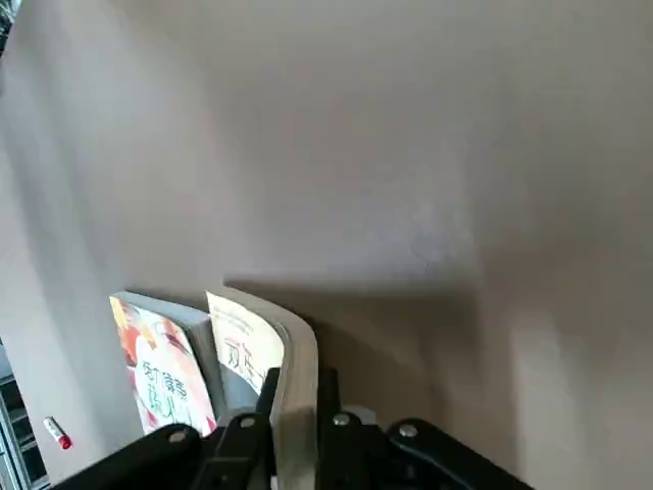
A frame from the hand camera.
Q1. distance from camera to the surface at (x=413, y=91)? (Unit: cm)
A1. The depth is 14.1 centimetres.

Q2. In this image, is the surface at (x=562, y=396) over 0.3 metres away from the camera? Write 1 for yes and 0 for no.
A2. 0

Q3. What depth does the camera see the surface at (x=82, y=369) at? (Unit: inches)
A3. About 22.6 inches from the camera.

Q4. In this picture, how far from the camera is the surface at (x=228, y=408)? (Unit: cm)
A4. Approximately 26.5 centimetres.

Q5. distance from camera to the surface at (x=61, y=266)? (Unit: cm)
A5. 51.7 centimetres.

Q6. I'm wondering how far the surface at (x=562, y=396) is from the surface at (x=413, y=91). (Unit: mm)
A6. About 117 millimetres, straight-line.

